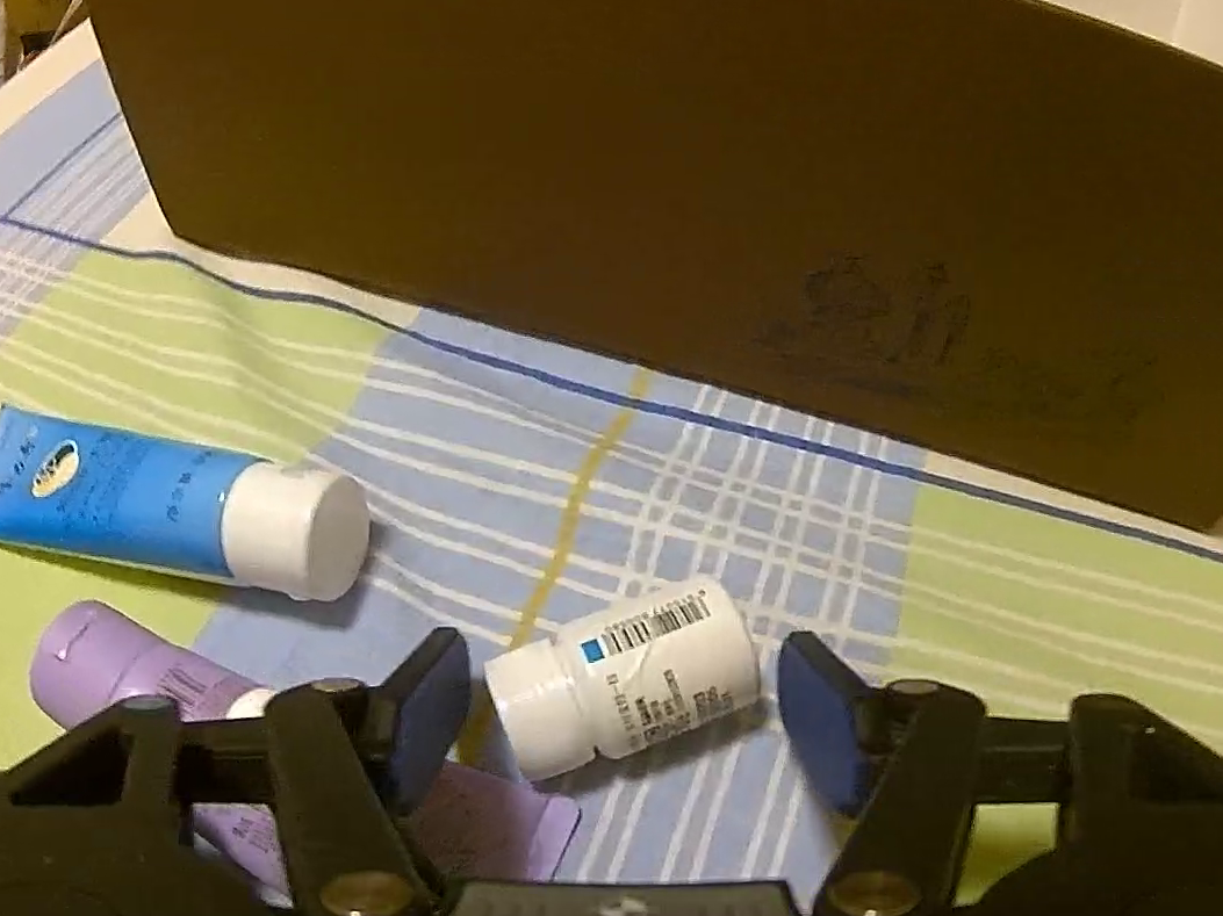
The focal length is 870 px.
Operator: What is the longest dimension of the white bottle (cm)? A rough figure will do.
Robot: 5 centimeters
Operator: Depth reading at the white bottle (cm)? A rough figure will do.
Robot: 15 centimeters
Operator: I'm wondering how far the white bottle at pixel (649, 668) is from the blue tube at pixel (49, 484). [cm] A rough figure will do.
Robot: 16 centimeters
